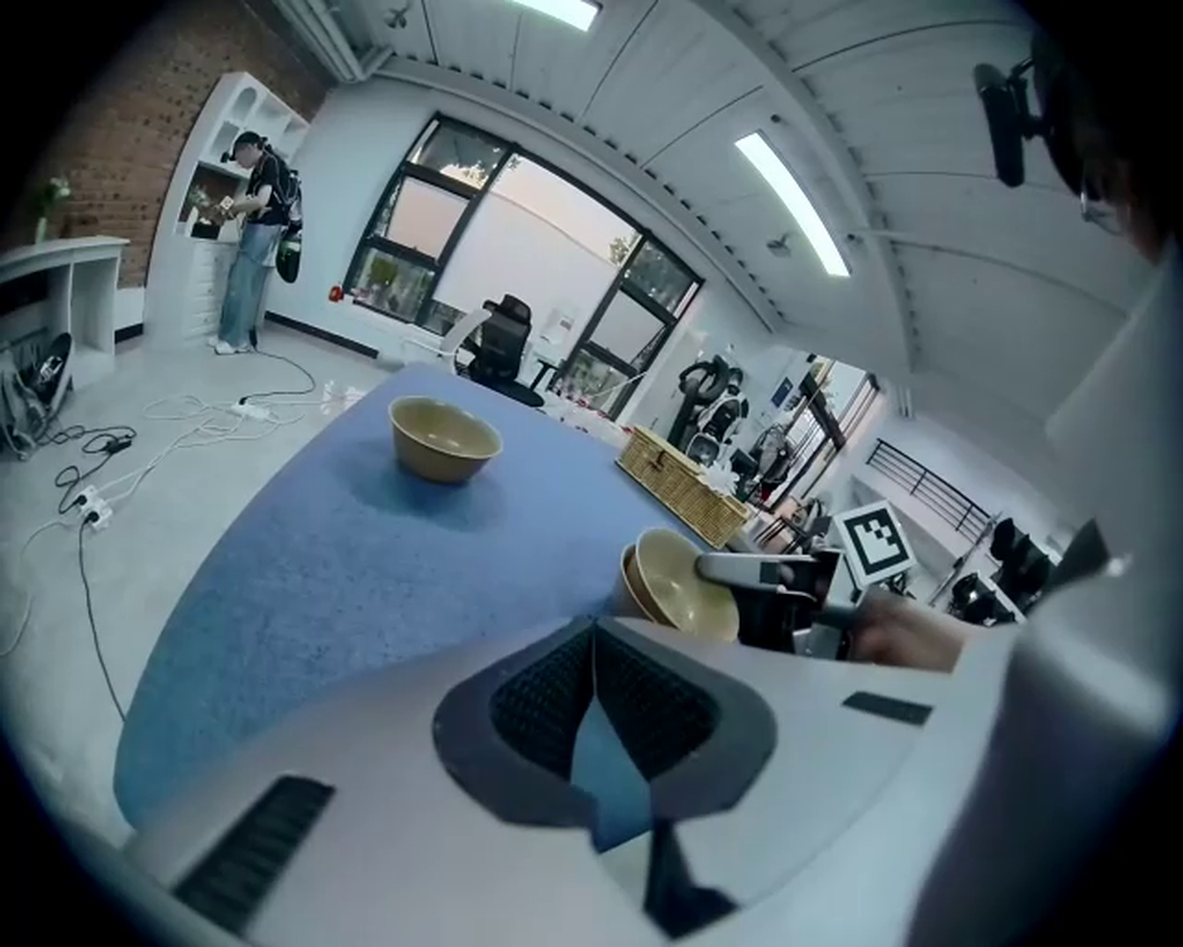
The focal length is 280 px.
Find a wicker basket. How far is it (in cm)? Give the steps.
Location: (688, 487)
Opposite edges: (629, 439), (737, 532)
Size in the image = sqrt((737 - 629)^2 + (532 - 439)^2) = 143 px
Real size ≈ 30.5 cm
Distance = focal length * real size / size in the image = 280 * 30.5 / 143 = 59.7 cm
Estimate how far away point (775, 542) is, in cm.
336.9
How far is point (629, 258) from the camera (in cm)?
266.5
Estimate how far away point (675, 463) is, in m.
0.572
